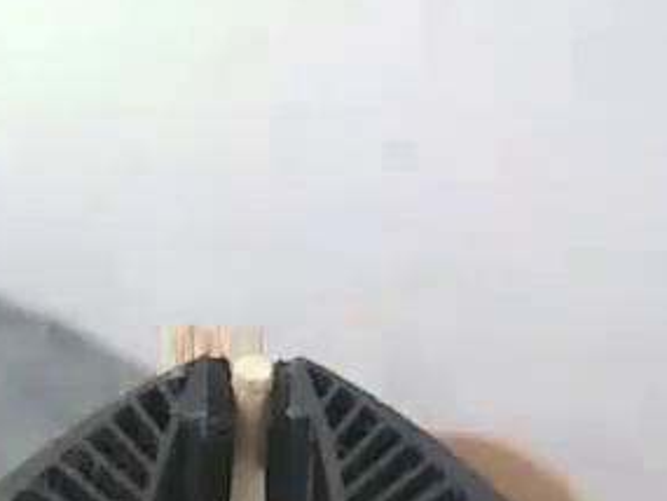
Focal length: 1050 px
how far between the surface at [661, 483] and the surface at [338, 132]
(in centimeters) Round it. Approximately 22 cm.
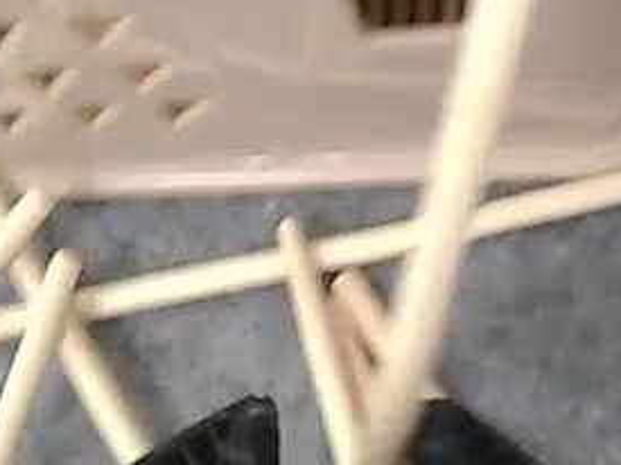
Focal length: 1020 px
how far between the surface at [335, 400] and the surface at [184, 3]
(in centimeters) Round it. Approximately 8 cm.
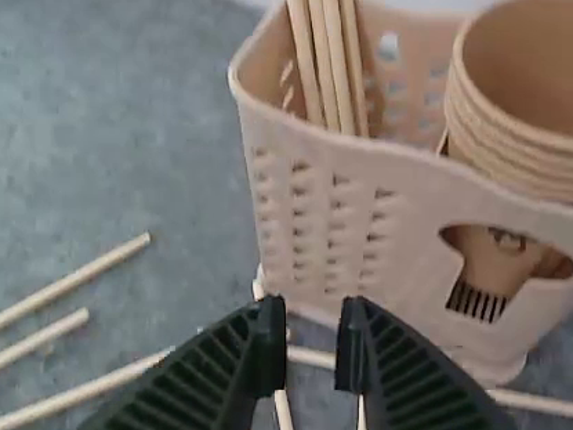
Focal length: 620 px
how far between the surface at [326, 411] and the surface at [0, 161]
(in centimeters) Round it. Approximately 25 cm.
